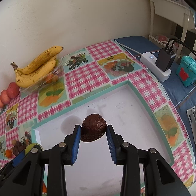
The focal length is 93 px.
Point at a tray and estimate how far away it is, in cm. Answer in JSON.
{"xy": [135, 90], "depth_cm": 19.7}
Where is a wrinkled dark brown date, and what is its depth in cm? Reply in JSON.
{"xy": [94, 128], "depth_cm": 10.9}
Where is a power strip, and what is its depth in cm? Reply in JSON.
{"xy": [155, 66], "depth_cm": 21.7}
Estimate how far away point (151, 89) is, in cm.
21.4
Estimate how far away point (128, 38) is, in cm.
35.0
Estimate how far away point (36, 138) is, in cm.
20.8
